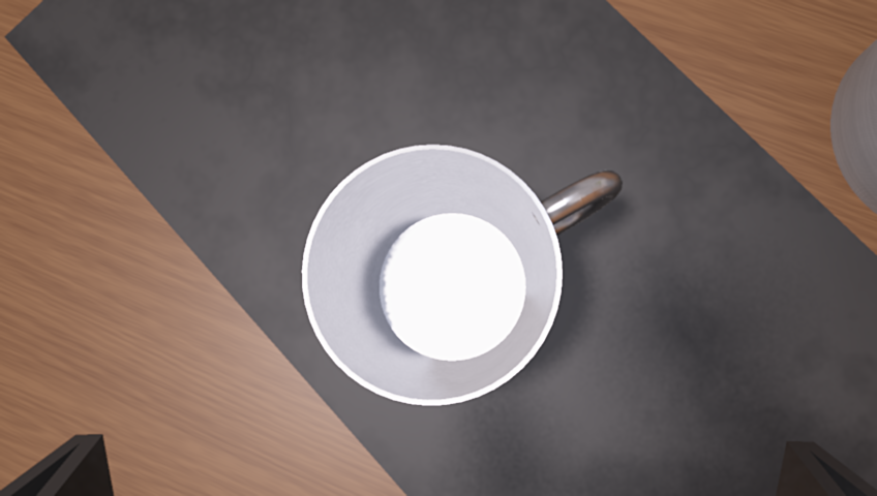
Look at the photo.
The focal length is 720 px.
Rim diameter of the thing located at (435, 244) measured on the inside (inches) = 3.3
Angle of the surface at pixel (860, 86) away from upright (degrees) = 2
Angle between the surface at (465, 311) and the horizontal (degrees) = 0
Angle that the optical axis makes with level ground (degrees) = 82
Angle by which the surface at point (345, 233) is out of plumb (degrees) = 5
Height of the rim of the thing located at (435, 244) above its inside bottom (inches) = 3.7
